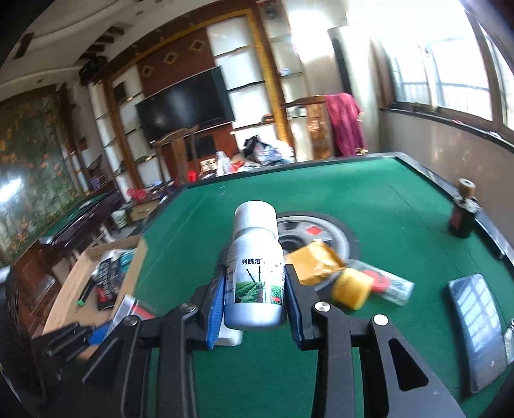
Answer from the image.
camera to the green field label distance pls
It may not be in the frame, in which case answer "null". -> about 99 millimeters
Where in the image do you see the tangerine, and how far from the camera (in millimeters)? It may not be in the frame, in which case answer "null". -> null
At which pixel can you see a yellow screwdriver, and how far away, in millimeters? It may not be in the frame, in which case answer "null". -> null
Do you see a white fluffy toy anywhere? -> no
